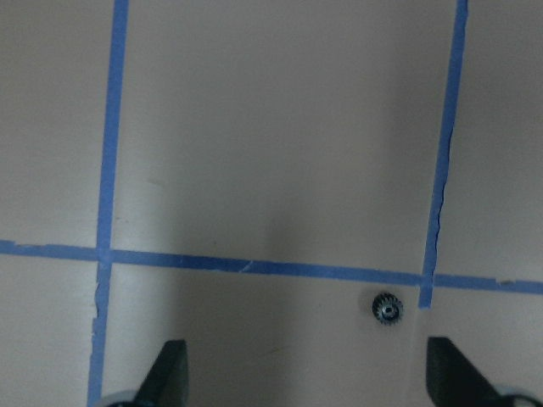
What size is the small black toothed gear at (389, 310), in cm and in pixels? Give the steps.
Actual size ≈ 2.6 cm
Edges: (376, 297), (399, 320)
Apparent size = √((399 - 376)² + (320 - 297)²) = 33 px
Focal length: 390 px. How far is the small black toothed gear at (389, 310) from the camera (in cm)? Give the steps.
Distance from the camera = focal length × actual size / apparent size = 390 × 2.6 / 33 = 30.7 cm
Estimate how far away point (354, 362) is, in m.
0.305
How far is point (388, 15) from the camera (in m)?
0.286
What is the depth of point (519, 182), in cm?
30.2
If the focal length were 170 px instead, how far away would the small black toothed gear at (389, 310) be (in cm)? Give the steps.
Distance from the camera = focal length × actual size / apparent size = 170 × 2.6 / 33 = 13.4 cm
